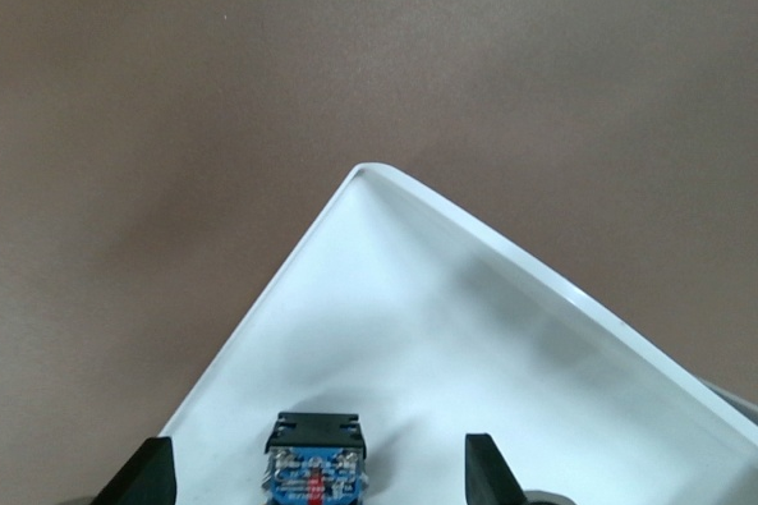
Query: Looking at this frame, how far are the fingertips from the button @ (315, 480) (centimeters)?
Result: 1.5 cm.
